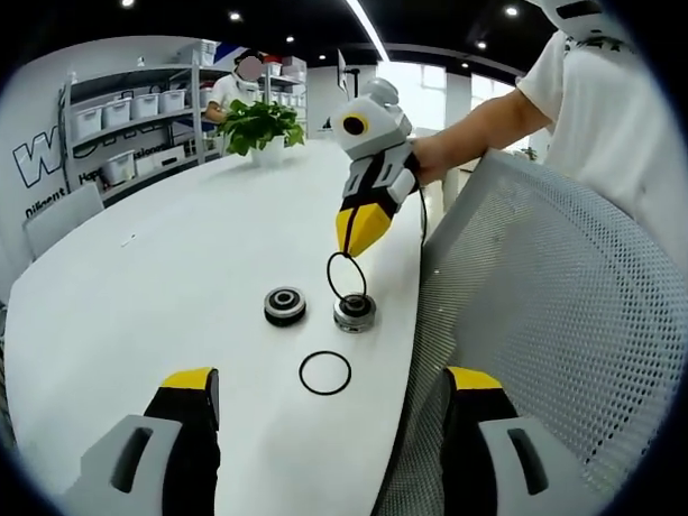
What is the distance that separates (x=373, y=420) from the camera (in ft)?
0.487

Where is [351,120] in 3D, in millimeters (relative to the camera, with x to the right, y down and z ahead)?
(8, -142, 217)

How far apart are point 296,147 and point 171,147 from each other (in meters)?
1.920

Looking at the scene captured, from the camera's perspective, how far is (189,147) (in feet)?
6.988

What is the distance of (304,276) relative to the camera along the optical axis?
0.297 metres

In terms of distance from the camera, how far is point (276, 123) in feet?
2.559

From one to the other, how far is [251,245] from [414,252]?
9.99 inches

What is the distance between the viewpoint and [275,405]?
15.6 cm

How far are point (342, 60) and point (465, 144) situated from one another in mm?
2167

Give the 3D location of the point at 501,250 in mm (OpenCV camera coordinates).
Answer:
(158, -8, 202)

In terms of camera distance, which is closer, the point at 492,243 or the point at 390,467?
the point at 390,467

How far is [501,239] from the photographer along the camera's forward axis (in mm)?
208

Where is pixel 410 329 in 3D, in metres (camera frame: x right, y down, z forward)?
(0.067, 0.071, 0.225)

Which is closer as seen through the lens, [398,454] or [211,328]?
[398,454]

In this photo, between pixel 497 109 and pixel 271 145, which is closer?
pixel 497 109

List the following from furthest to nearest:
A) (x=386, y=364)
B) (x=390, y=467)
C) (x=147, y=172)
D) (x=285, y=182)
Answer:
(x=147, y=172) → (x=285, y=182) → (x=386, y=364) → (x=390, y=467)

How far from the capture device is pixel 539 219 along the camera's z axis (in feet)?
0.535

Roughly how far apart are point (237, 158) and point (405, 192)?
1.307m

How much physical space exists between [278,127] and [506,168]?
827 mm

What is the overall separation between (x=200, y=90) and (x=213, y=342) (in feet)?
9.591

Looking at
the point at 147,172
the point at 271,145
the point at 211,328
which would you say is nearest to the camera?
the point at 211,328

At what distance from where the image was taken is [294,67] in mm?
3225

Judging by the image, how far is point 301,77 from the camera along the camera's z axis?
3.434m
